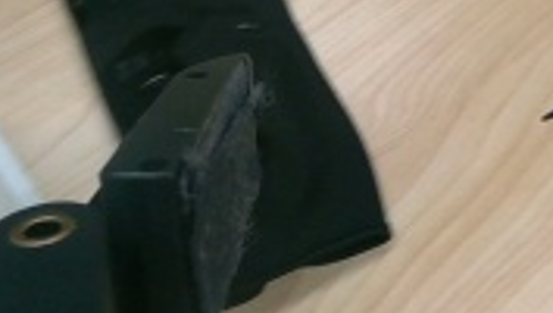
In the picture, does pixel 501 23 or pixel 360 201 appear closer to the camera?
pixel 360 201

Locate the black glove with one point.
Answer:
(210,48)

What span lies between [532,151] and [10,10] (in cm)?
25.2

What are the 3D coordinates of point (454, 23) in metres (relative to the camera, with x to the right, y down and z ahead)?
(0.094, -0.070, 0.344)

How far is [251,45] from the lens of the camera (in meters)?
0.31

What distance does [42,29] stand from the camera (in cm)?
32.0

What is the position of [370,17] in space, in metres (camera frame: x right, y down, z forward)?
(0.048, -0.071, 0.341)

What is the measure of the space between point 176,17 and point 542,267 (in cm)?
20.0

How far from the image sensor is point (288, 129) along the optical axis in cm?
29.7

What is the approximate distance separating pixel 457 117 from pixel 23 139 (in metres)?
0.19

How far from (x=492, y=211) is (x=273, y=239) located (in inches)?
4.11

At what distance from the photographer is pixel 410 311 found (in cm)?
28.4

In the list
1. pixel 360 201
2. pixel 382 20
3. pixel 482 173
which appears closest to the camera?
pixel 360 201

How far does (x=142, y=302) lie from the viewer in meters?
0.08

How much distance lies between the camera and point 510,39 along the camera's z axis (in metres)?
0.34

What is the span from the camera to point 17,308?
66 millimetres

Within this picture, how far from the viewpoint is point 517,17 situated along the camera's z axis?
0.35 metres

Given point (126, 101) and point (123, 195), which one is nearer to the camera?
point (123, 195)
